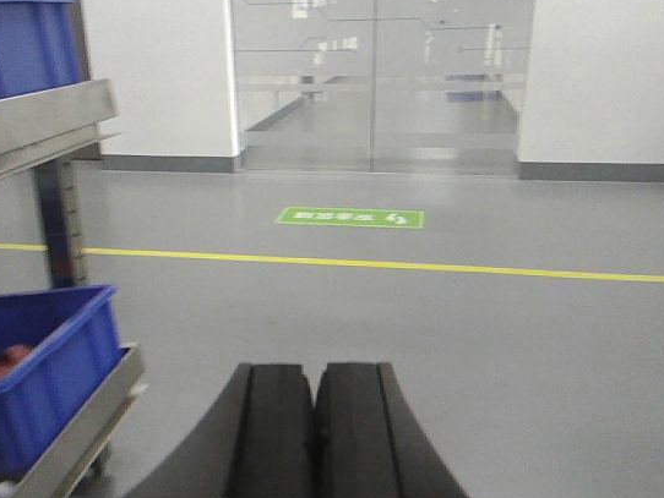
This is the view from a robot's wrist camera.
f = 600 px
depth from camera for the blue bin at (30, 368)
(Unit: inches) roughly 37.3 in
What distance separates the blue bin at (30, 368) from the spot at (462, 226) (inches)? roughly 91.0 in
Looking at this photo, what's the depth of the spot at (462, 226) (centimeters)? roughly 295.6 cm
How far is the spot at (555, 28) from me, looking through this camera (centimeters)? roughly 348.0 cm
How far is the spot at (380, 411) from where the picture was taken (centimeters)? roughly 10.5 cm
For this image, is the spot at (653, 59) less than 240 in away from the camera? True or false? true
